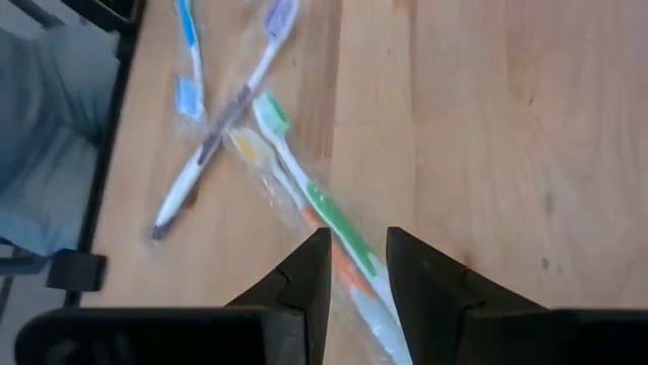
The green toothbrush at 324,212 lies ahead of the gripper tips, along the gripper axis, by 7 centimetres.
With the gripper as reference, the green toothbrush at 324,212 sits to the left.
